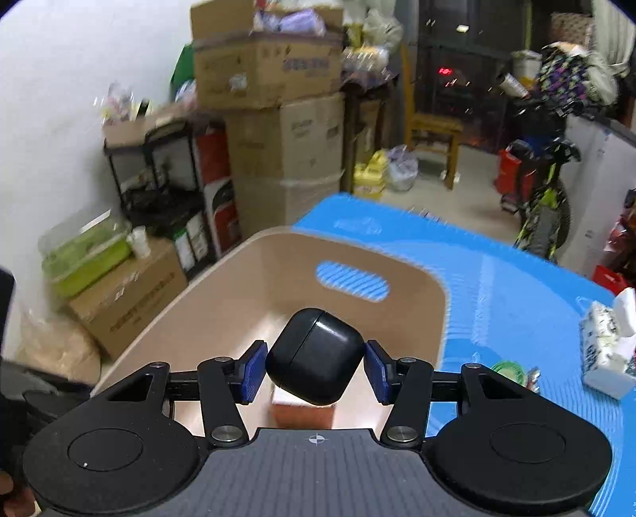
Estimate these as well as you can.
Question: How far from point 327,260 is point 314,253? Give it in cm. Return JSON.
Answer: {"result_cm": 1.5}

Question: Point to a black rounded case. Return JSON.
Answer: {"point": [314, 354]}

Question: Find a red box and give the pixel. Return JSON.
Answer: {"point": [302, 414]}

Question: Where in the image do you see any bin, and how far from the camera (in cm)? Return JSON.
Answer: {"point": [223, 302], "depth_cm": 27.7}

